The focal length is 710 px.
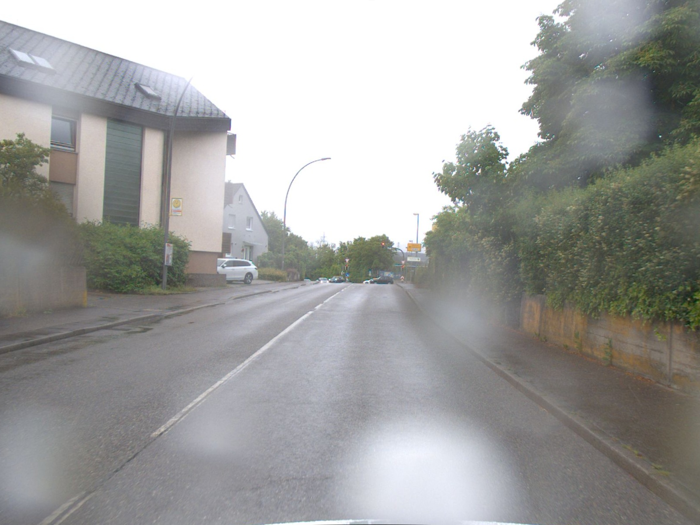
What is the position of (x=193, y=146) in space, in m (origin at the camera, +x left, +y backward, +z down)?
(8.28, -37.56, -5.85)

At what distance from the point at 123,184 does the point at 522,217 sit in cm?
2252

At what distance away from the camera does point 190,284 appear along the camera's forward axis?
104 feet

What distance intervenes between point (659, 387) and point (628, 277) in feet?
6.50

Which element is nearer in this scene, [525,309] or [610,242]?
[610,242]

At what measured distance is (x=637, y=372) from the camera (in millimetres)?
9584

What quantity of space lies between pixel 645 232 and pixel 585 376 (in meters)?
1.98

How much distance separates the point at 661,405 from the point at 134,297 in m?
21.3

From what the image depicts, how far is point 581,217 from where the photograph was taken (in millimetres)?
11626

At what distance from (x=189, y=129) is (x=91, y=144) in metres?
5.69

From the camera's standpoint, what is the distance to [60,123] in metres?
33.4

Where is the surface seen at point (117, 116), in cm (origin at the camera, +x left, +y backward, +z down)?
(1040, -3192, -626)

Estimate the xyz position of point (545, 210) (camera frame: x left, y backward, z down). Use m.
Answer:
(-3.91, -14.03, -0.99)

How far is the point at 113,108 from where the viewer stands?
104 ft

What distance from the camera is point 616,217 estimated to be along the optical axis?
9984mm

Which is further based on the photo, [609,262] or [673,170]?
[609,262]

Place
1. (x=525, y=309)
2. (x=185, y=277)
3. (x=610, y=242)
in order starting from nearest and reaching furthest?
(x=610, y=242) < (x=525, y=309) < (x=185, y=277)

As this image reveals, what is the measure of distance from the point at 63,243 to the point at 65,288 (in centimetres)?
109

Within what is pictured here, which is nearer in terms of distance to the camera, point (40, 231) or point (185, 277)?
point (40, 231)

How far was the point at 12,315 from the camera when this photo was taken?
15.2m

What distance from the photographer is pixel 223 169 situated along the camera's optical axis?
129 ft

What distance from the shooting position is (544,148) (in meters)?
17.9

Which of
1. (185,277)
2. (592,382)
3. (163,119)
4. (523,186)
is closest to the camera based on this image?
(592,382)
